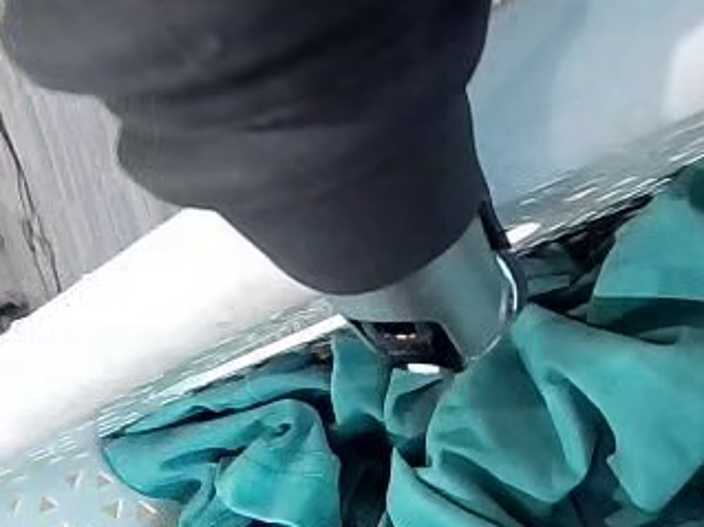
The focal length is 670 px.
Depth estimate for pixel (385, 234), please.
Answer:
66 millimetres, roughly.
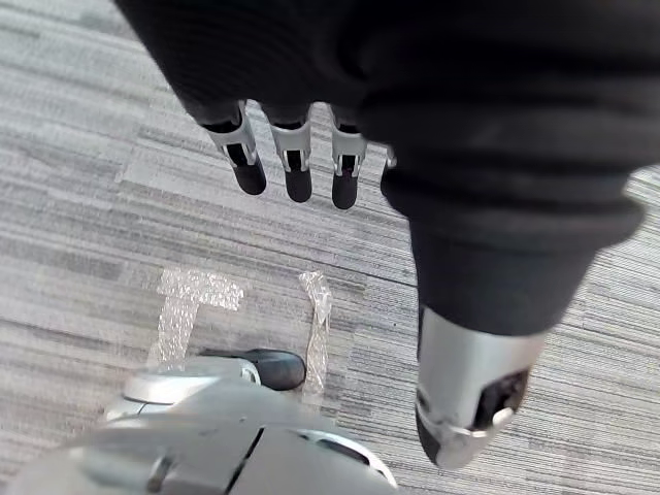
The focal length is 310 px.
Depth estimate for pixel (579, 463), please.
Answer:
617 millimetres, roughly.
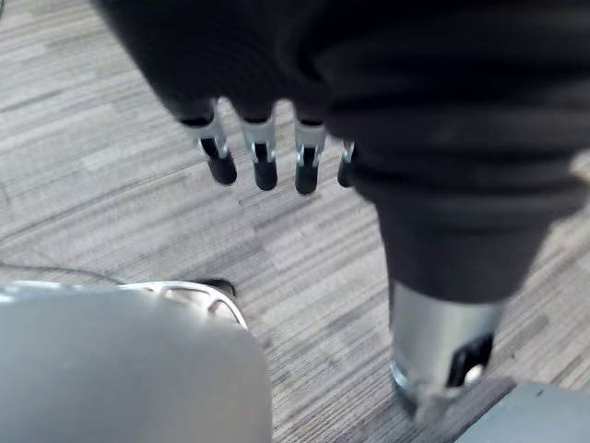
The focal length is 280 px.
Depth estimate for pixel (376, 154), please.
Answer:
91 millimetres, roughly.
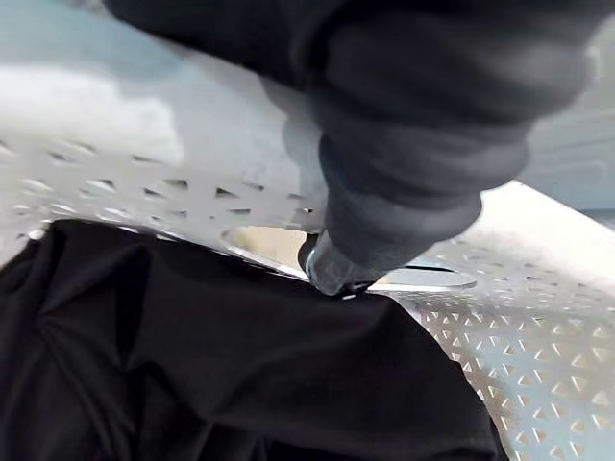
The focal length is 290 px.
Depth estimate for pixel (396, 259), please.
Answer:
83 millimetres, roughly.
